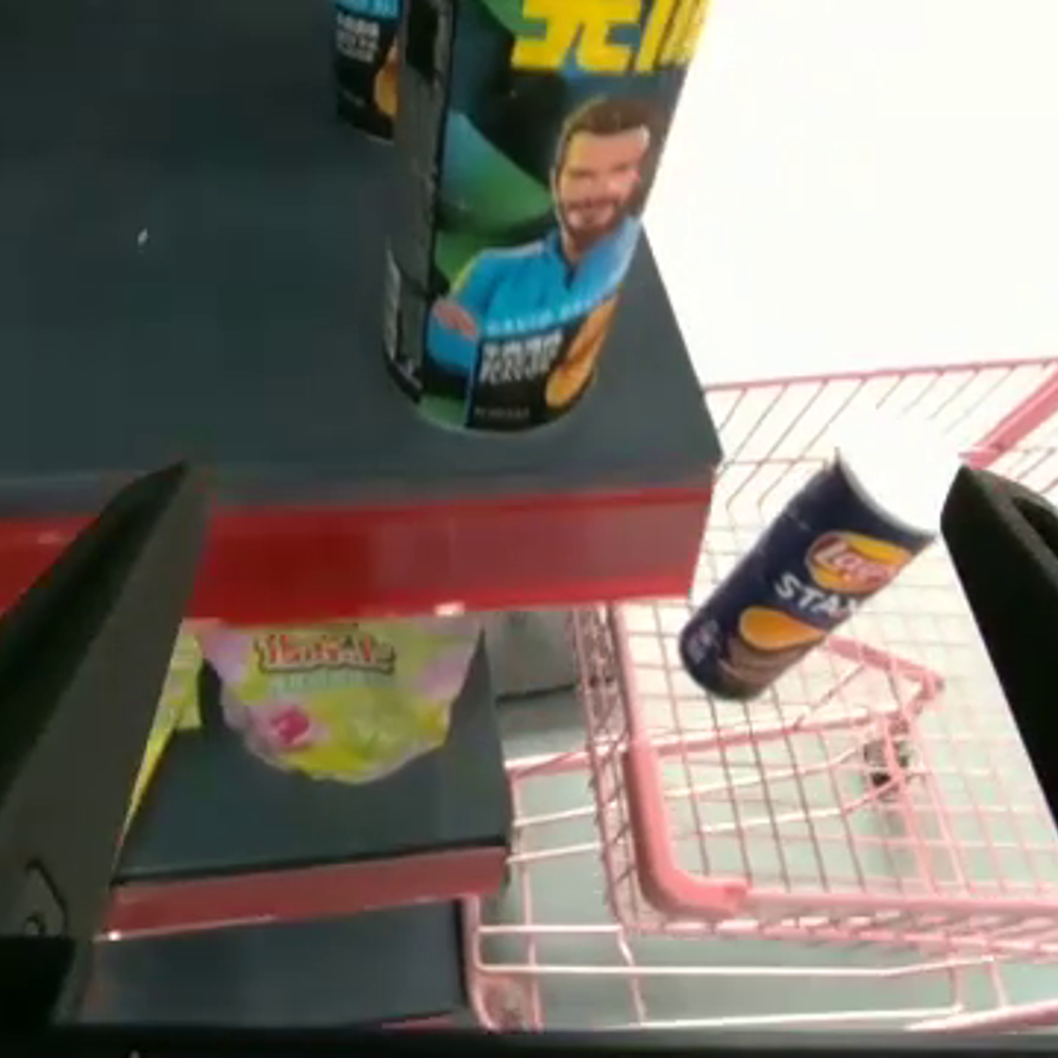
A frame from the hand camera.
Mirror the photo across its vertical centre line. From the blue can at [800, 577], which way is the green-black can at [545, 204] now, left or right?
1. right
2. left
1
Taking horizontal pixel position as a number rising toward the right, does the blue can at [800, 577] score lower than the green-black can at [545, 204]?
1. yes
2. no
2
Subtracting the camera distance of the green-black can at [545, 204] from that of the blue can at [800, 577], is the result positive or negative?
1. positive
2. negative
1
